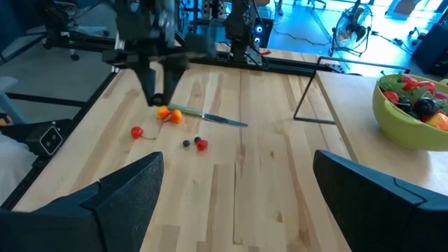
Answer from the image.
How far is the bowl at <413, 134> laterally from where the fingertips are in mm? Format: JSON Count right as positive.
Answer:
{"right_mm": 242}
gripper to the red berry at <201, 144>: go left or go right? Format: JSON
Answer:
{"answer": "left"}
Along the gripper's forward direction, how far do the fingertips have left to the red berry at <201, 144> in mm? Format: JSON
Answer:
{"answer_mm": 348}
